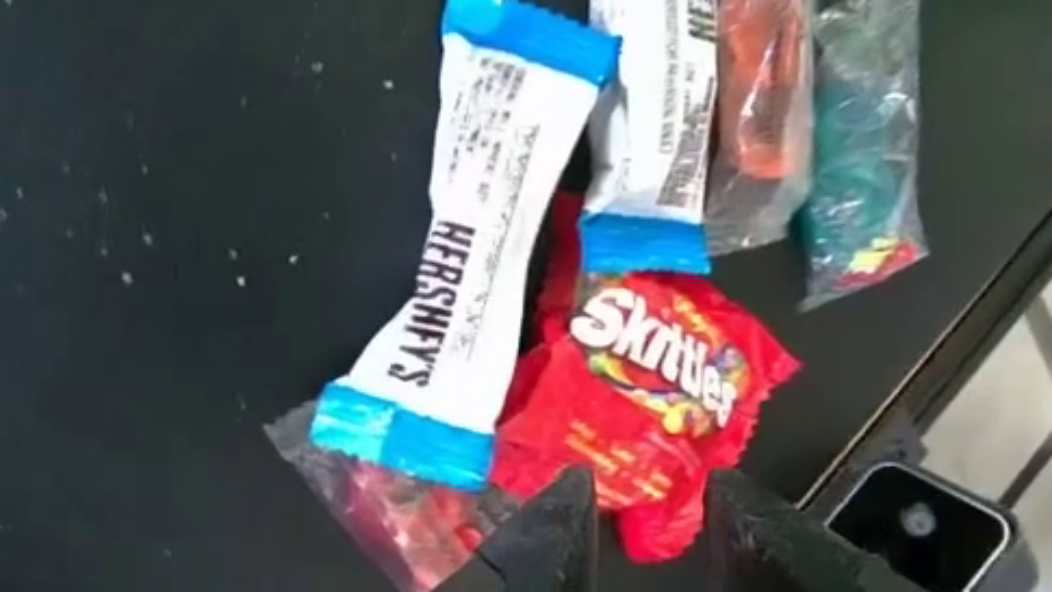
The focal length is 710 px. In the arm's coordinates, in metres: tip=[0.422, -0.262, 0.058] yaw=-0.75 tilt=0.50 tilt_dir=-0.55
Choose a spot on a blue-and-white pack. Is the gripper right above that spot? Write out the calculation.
Blue-and-white pack: pixel (411, 408)
Going straight down, the gripper lands at: (552, 431)
Offset right in the image ≈ -0.028 m
Offset up in the image ≈ 0.008 m
Image right, in the arm's axes = (cos(yaw), sin(yaw)) = (cos(-0.75), sin(-0.75)) = (0.732, -0.682)
Image up, in the arm's axes = (-sin(yaw), cos(yaw)) = (0.682, 0.732)
Move = offset right * image right + offset up * image up = -0.028 * (0.732, -0.682) + 0.008 * (0.682, 0.732) = (-0.015, 0.025) m
Goal = tip + move = (0.422, -0.262) + (-0.015, 0.025) = (0.407, -0.237) m
Distance to move = sqrt((-0.015)^2 + 0.025^2) = 0.029 m
Lined up (within 0.02 m)? 0.029 >= 0.02, so no
